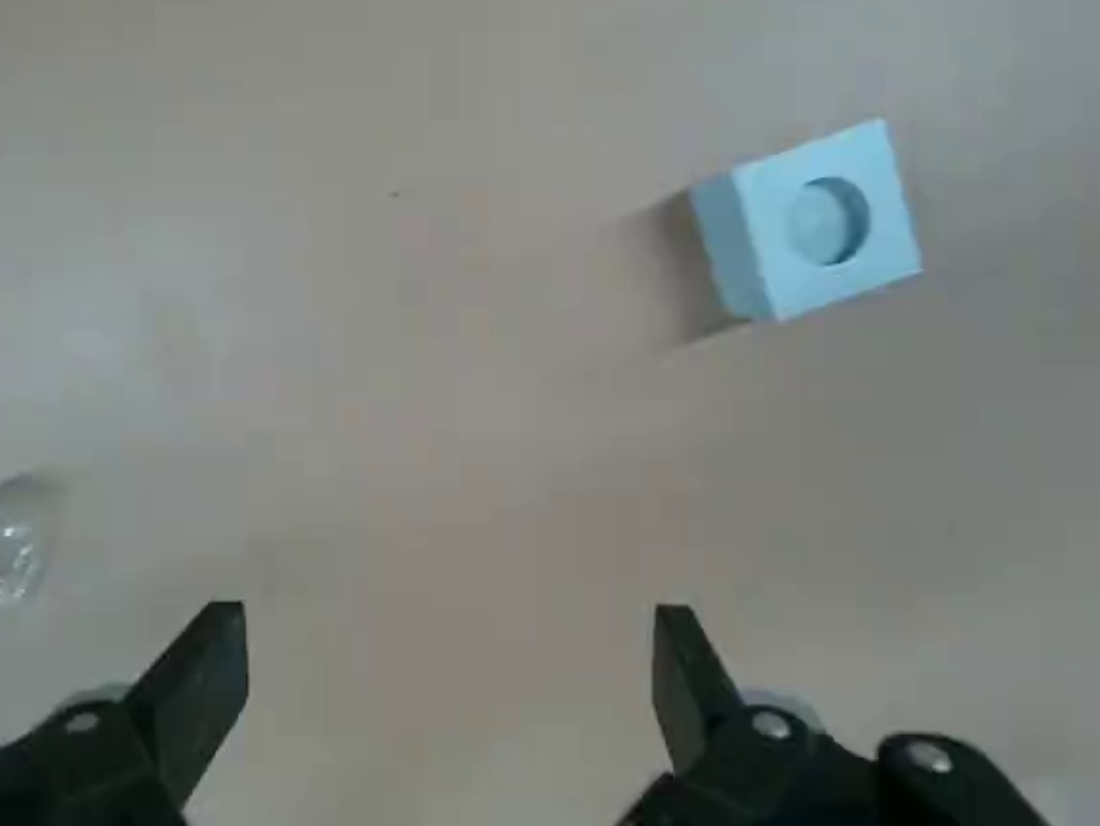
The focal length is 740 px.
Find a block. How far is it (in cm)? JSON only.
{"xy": [805, 226], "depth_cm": 42.4}
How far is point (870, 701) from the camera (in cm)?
54.4
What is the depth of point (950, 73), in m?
0.482
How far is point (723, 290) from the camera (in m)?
0.483
